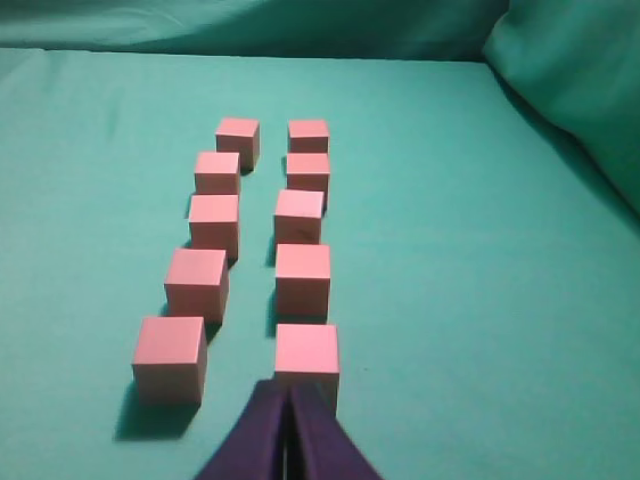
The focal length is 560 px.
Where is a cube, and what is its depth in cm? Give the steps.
Position in the image: (169, 359)
Edges: (169, 317), (169, 403)
Span in the image = 403 - 317 = 86 px
True span: about 4.0 cm
Distance = focal length * true span / span in the image = 560 * 4.0 / 86 = 26.0 cm
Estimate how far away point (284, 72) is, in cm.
64.5
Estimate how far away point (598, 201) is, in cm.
43.2
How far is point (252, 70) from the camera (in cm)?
64.8
